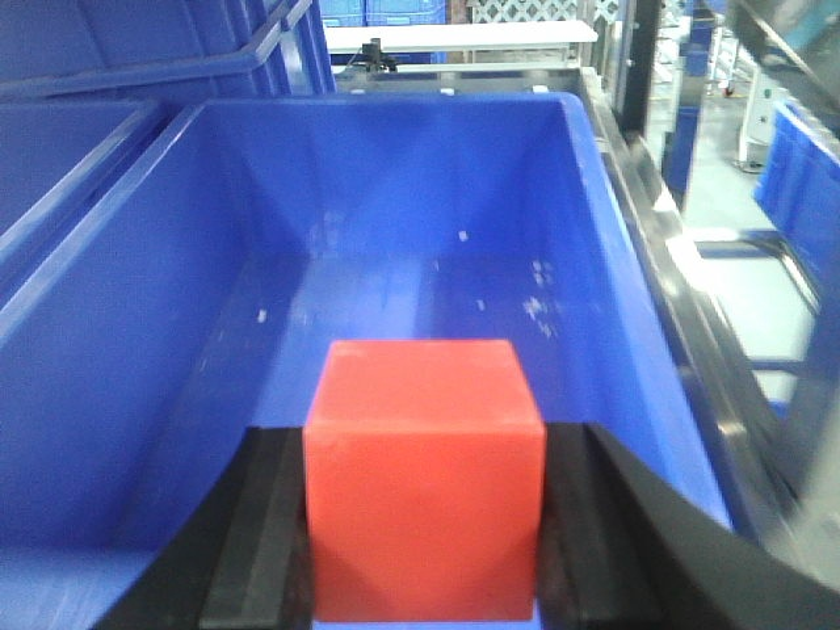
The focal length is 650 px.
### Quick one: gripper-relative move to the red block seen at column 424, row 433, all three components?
Right by 0.0 centimeters, then up by 2.1 centimeters, then back by 2.4 centimeters

